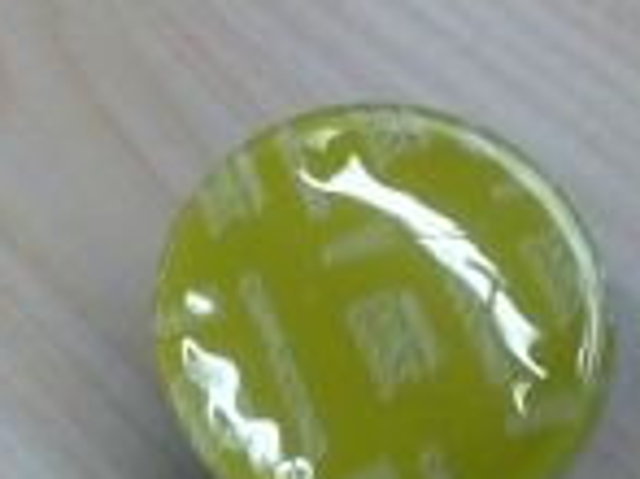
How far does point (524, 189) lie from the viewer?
0.378 ft

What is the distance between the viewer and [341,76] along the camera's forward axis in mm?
165

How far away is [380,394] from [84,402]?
0.184 feet

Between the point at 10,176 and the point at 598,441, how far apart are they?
0.340ft

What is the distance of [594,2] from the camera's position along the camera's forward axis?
16.8 centimetres

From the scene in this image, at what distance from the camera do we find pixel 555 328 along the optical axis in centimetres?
11.1

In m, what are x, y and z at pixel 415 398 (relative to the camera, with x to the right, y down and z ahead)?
(0.011, 0.018, 0.110)

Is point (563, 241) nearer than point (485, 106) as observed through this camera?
Yes

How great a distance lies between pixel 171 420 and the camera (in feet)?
0.472

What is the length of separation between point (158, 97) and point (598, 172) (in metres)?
0.075

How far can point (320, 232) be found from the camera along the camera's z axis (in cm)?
11.5

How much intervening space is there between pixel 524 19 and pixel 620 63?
1.8cm

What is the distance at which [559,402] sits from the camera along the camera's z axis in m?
0.110

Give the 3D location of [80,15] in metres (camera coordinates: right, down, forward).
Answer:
(-0.045, -0.042, 0.174)

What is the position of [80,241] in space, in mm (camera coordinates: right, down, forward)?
(-40, 0, 155)

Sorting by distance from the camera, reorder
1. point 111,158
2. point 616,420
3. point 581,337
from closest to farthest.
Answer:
point 581,337, point 616,420, point 111,158

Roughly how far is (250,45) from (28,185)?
0.046 meters

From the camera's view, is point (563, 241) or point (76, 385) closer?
point (563, 241)

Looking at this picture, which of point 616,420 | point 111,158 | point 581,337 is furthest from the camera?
point 111,158

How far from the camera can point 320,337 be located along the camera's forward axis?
0.112m

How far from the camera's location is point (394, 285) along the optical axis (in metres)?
0.112

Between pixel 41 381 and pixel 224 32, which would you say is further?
pixel 224 32
